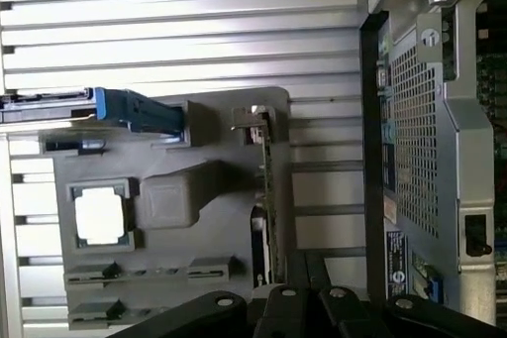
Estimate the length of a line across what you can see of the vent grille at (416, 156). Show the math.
Real size ≈ 11.1 cm
Edge pixels: (411, 48), (420, 226)
Apparent size = √((420 − 411)² + (226 − 48)²) = 178 px
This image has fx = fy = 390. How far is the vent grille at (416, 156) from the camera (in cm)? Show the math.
Distance = focal length × real size ÷ apparent size = 390 × 11.1 ÷ 178 = 24.3 cm
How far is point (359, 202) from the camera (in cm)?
35.2
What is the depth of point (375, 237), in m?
0.337
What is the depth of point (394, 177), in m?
0.299
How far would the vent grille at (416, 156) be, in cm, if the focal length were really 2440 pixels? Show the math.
Distance = focal length × real size ÷ apparent size = 2440 × 11.1 ÷ 178 = 152.2 cm
